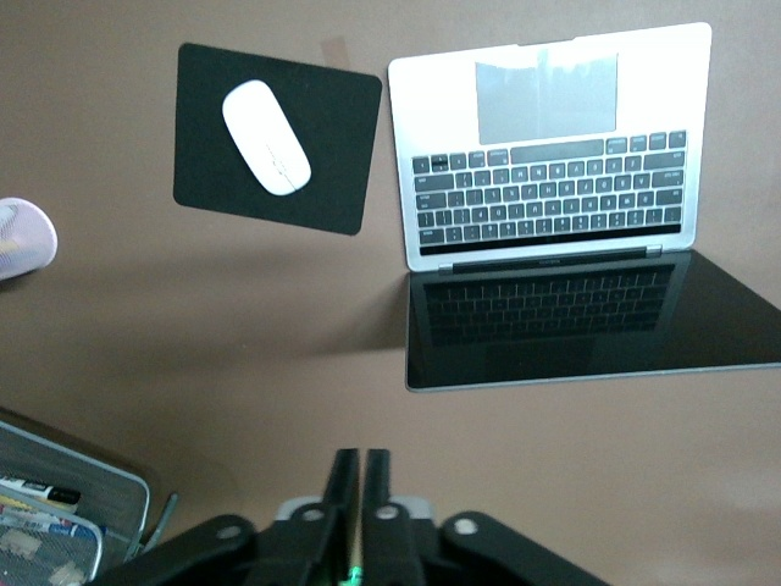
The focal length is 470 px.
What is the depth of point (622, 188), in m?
0.481
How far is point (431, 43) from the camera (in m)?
0.454
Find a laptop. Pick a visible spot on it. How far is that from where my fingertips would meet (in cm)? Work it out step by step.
Where the fingertips would meet: pixel (364, 477), depth ≈ 16.4 cm
Laptop: pixel (554, 151), depth ≈ 47.2 cm
Forward = object depth − fingertip depth = 47.2 − 16.4 = 30.8 cm
Right of the fingertips ≈ 17.1 cm
Down from the fingertips ≈ -20.9 cm
Total distance = √(forward² + right² + down²) = √(30.8² + 17.1² + (-20.9)²) = 41.0 cm
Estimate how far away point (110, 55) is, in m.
0.470
